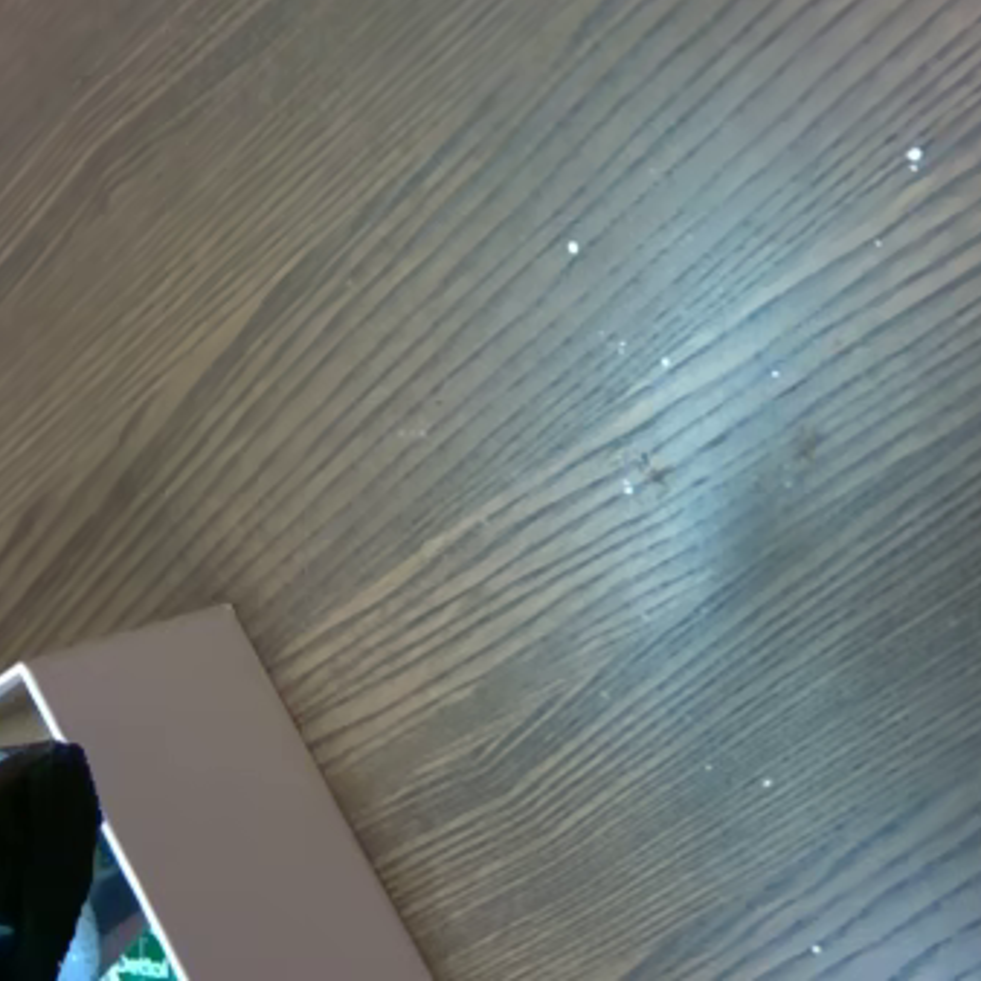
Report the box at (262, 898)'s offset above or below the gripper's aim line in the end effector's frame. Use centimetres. 18.9cm down
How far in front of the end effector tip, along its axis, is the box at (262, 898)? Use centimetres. Approx. 14.7cm
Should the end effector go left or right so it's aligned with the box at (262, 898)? Left
